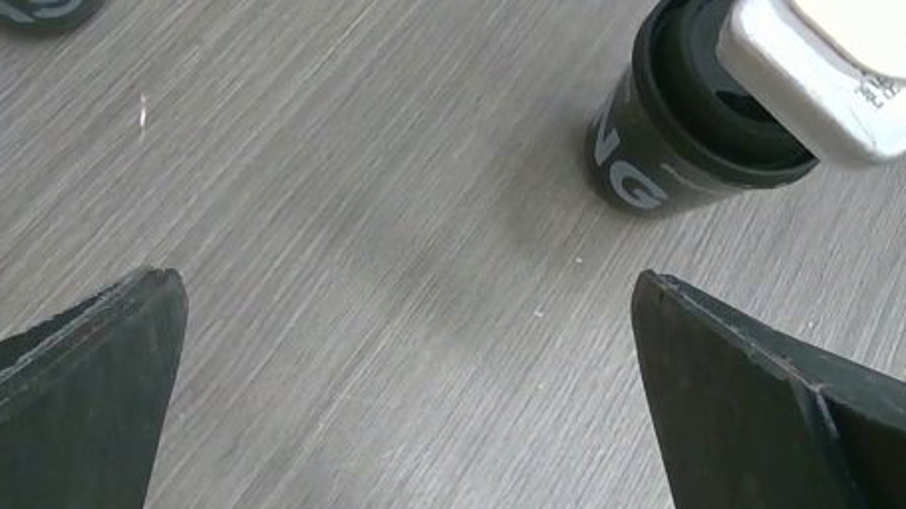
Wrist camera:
Prompt: Which side edge of the image, right or left, would the black round lid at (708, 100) reach if pushed sideways along the longest route out? Format: JSON
Response: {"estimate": "left"}

Prompt: Suppose another picture is butted against this photo's right edge. Is the black round lid nearer that shared border than the opposite edge? Format: JSON
Response: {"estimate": "yes"}

